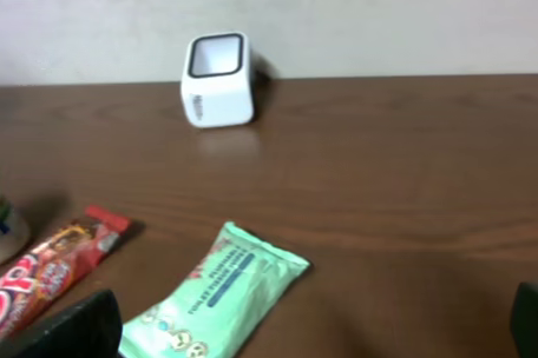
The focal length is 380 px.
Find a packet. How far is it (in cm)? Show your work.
Position in the image: (69, 254)
Edge pixels: (11, 268), (44, 308)
Size in the image = sqrt((44 - 11)^2 + (308 - 268)^2) = 52 px
True size ≈ 4.2 cm
Depth = focal length * true size / size in the image = 380 * 4.2 / 52 = 30.7 cm
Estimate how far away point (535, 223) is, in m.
0.32
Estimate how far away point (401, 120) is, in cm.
47.1
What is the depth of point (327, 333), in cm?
26.4
